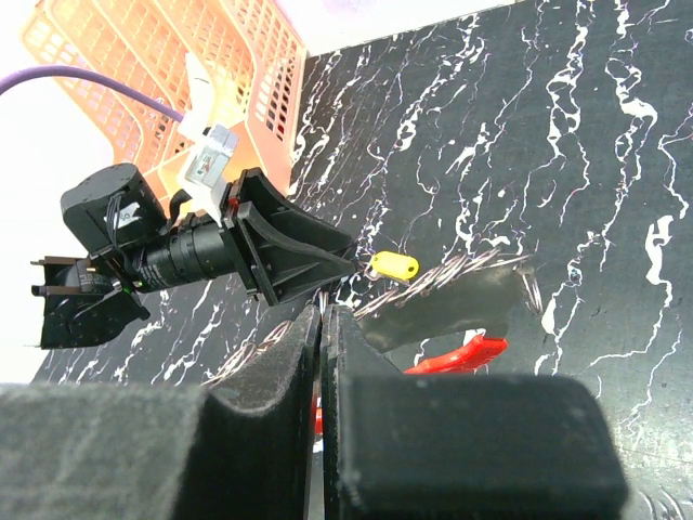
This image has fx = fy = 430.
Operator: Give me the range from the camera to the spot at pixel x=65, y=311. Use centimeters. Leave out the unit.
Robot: 34.7
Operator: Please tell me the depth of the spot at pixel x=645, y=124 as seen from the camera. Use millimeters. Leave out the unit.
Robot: 329
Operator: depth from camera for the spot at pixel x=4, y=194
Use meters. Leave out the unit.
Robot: 0.671
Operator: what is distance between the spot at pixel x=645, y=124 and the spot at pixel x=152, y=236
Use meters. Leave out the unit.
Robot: 0.404
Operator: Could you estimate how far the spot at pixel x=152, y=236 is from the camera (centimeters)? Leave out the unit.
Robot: 35.0
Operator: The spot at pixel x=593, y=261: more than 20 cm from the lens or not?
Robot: Yes.
